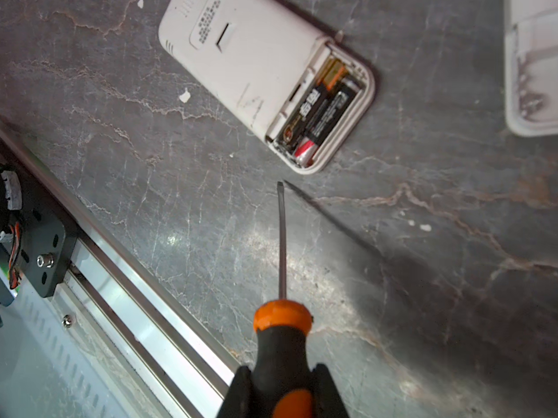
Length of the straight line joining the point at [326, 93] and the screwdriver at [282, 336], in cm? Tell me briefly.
I'd say 10.3 cm.
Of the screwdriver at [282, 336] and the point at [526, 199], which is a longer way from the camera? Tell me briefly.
The point at [526, 199] is further.
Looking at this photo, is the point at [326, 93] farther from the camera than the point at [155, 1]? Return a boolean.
False
